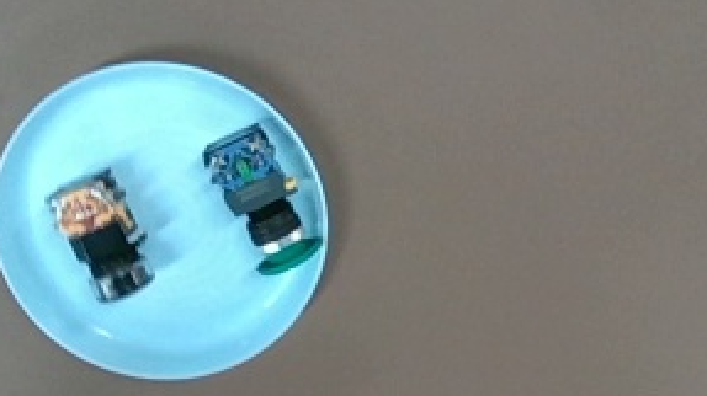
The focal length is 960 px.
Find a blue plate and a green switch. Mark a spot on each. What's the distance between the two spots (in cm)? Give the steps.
Blue plate: at (50, 296), depth ≈ 55.3 cm
Green switch: at (257, 190), depth ≈ 51.3 cm
Gap in the image plane ≈ 13.8 cm
Depth gap = 55.3 - 51.3 = 4.0 cm
Straight-line distance = √(gap in the image plane² + depth gap²) = √(13.8² + 4.0²) = 14.4 cm
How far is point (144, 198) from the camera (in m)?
0.542
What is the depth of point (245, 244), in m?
0.553
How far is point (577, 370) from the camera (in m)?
0.596
